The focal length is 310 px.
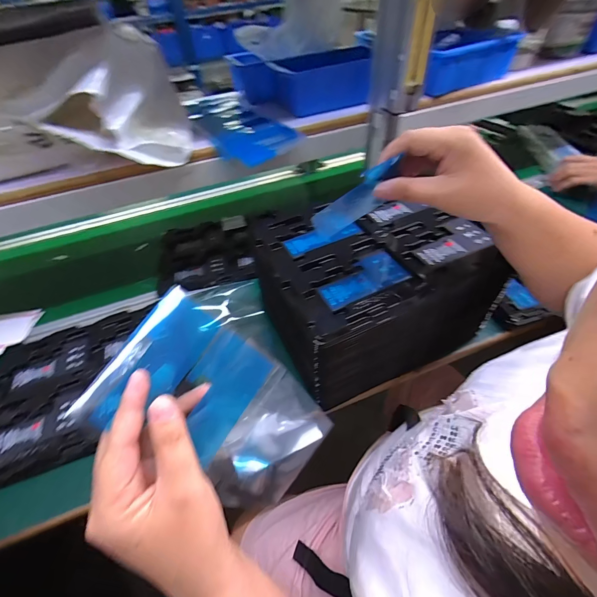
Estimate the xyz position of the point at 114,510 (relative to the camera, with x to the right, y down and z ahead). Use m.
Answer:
(-0.103, 0.119, 0.174)

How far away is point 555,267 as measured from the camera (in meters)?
0.312

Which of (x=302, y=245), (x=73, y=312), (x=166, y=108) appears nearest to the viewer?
(x=302, y=245)

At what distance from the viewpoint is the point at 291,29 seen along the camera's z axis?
24.38 inches

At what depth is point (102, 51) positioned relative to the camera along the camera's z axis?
1.270 feet

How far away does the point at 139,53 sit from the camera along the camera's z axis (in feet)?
1.355

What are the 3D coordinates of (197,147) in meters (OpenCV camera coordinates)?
(-0.155, -0.232, 0.474)

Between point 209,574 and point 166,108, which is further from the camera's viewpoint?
point 166,108

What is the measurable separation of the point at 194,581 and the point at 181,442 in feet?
0.263

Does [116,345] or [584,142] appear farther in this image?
[584,142]

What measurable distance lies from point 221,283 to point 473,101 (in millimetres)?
567

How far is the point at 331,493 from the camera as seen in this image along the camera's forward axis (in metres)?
0.551

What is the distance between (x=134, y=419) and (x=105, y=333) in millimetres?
380

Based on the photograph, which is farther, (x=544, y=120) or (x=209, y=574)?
(x=544, y=120)

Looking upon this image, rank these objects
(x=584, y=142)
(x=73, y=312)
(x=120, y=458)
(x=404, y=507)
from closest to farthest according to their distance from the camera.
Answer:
1. (x=120, y=458)
2. (x=404, y=507)
3. (x=73, y=312)
4. (x=584, y=142)

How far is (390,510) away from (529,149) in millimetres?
972

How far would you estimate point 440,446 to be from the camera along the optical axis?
0.828ft

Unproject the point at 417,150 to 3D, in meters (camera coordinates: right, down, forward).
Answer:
(0.102, -0.127, 0.265)

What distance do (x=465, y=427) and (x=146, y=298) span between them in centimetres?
55.0

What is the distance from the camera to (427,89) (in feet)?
1.767

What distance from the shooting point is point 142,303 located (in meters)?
0.574

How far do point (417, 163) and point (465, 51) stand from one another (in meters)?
0.389

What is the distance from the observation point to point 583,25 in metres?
0.601
